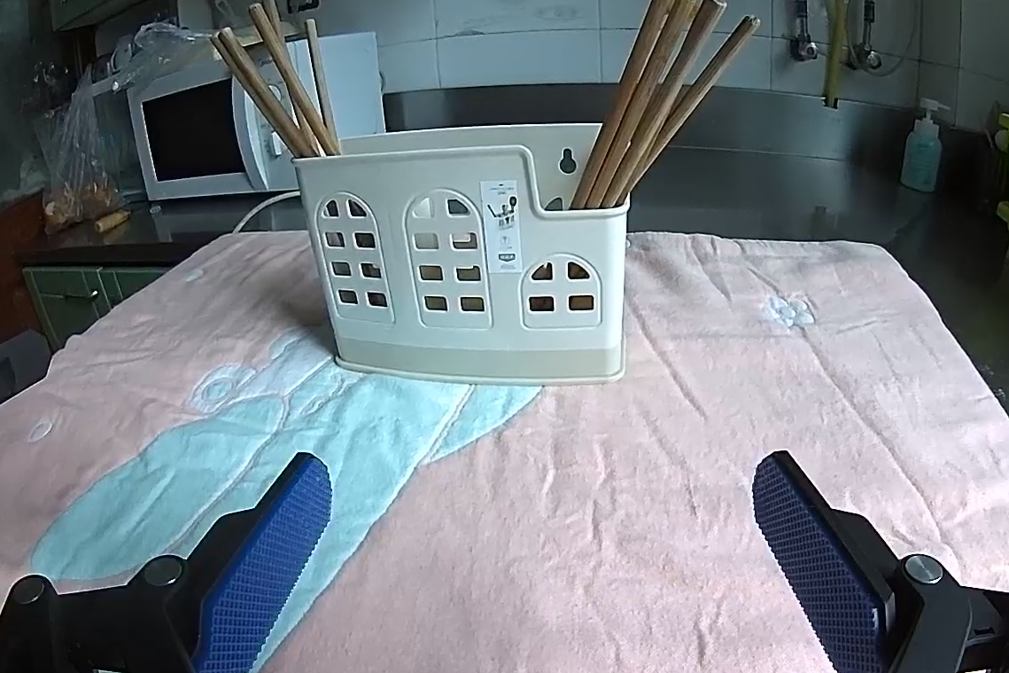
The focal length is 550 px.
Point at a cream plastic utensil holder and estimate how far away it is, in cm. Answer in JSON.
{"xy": [458, 266], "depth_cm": 30.2}
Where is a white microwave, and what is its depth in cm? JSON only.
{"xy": [202, 137], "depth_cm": 80.2}
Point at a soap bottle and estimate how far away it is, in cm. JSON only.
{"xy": [920, 150], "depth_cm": 74.3}
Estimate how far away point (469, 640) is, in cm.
18.2
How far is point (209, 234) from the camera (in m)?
0.70
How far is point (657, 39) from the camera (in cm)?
20.0
